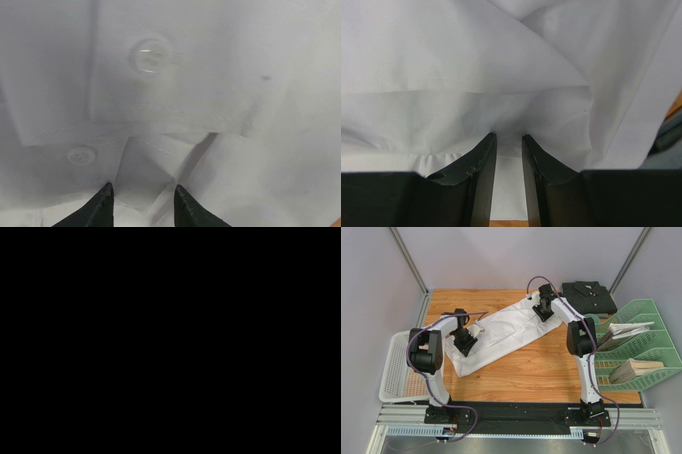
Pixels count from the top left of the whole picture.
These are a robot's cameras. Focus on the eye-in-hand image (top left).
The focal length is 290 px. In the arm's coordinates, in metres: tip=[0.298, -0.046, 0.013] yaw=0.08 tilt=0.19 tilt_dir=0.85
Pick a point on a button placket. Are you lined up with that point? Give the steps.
Button placket: pixel (148, 56)
Going straight down, the gripper lands at: (141, 181)
Error right in the image ≈ 0.003 m
Error up in the image ≈ 0.070 m
Image right, in the arm's axes = (cos(yaw), sin(yaw)) = (cos(0.08), sin(0.08)) = (0.997, 0.080)
Image up, in the arm's axes = (-sin(yaw), cos(yaw)) = (-0.080, 0.997)
Move = error right * image right + error up * image up = 0.003 * (0.997, 0.080) + 0.070 * (-0.080, 0.997) = (-0.003, 0.070) m
New position = tip + move = (0.298, -0.046) + (-0.003, 0.070) = (0.295, 0.024) m
Length of the move = sqrt((-0.003)^2 + 0.070^2) = 0.070 m
Lined up (within 0.02 m)? 0.070 >= 0.02, so no
